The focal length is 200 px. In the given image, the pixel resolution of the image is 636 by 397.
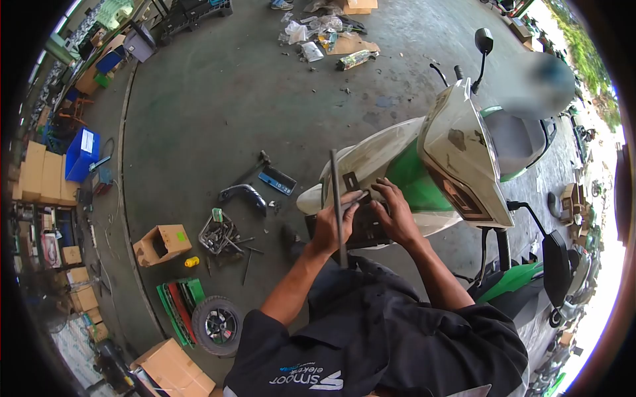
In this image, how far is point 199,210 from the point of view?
138.4cm

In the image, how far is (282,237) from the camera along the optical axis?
1392mm

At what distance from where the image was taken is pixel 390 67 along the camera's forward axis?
1.556m

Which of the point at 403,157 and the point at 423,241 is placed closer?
the point at 423,241

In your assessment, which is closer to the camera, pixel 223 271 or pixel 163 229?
pixel 163 229

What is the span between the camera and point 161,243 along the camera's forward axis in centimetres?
110.4

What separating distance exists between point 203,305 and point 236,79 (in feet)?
5.897

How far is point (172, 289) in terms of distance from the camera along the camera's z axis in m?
1.128

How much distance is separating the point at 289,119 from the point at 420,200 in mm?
1193

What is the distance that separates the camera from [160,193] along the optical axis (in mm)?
1387

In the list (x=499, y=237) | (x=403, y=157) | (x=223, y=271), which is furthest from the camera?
(x=223, y=271)

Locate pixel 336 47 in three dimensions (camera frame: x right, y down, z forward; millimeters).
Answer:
(166, -1432, 1567)

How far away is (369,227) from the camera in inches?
24.15

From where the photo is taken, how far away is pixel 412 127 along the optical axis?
1.850 ft

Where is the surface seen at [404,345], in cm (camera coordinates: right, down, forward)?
(10.8, 19.0, 19.2)

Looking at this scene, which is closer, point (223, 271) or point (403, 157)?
point (403, 157)

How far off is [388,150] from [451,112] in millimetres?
235

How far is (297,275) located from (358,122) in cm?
135.0

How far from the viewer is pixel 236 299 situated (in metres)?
1.354

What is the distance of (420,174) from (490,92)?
266.3 centimetres

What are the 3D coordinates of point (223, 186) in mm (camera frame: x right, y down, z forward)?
(-715, -76, 1407)

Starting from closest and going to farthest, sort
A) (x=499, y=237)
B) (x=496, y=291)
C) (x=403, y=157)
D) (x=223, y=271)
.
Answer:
(x=499, y=237) → (x=403, y=157) → (x=496, y=291) → (x=223, y=271)

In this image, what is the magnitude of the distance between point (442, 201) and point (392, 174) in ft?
0.571
